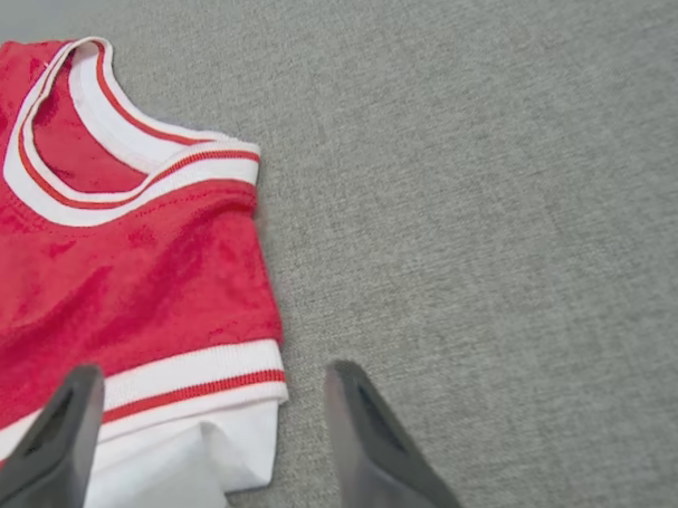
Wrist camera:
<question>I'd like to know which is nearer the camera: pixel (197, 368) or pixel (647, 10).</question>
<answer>pixel (197, 368)</answer>
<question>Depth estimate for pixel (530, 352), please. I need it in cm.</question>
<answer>13.5 cm</answer>
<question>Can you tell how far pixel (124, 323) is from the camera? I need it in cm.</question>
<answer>14.3 cm</answer>
